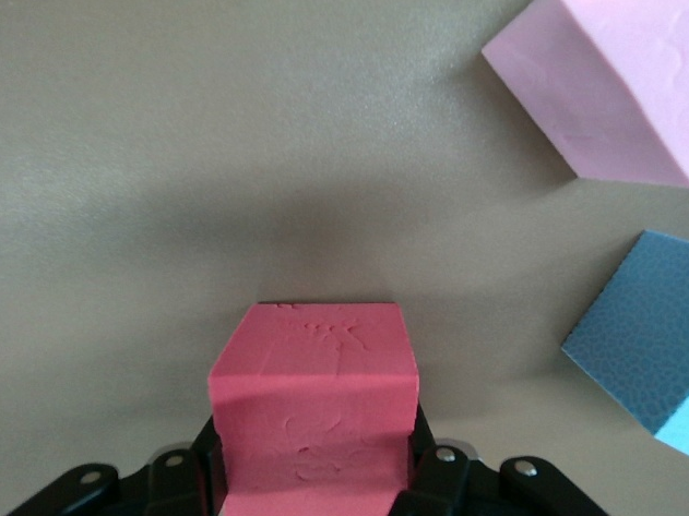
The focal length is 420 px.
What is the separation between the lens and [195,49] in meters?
0.152

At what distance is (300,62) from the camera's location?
0.152 meters

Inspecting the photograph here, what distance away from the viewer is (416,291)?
17.3cm

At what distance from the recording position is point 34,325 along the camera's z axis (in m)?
0.181

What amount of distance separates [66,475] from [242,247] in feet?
0.303

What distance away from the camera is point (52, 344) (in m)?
0.183

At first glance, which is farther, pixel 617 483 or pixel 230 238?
pixel 617 483

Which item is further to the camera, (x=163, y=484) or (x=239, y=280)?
(x=239, y=280)

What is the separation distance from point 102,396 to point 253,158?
0.127 metres

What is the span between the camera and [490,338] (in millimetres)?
177

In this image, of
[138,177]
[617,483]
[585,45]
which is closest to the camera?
[585,45]

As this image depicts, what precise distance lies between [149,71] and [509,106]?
132 mm

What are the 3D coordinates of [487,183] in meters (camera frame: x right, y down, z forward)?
(0.055, -0.028, 0.161)

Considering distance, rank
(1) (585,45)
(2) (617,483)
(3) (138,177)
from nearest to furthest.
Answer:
(1) (585,45), (3) (138,177), (2) (617,483)

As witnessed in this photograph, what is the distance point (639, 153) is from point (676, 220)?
0.076 m

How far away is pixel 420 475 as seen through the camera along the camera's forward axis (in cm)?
10.4

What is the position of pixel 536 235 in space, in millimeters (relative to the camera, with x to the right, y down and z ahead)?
(76, -9, 166)

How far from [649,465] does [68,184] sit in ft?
0.912

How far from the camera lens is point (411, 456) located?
12.1 cm

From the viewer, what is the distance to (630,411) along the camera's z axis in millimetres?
131

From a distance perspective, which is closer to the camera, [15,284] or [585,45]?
[585,45]

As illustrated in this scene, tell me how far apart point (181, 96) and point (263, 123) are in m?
0.032

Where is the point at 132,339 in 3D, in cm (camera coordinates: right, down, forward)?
(-9.1, 3.5, 18.1)
